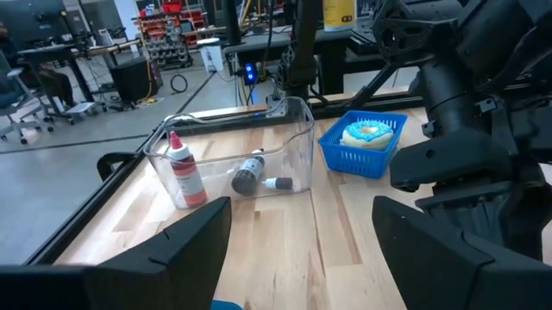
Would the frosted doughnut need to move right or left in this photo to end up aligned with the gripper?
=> left
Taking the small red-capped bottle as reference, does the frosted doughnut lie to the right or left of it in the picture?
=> right
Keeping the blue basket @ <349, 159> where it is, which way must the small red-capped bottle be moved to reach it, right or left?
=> right
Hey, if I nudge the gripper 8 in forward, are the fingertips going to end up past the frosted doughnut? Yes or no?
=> no
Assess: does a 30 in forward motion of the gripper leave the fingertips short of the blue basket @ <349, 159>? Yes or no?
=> no
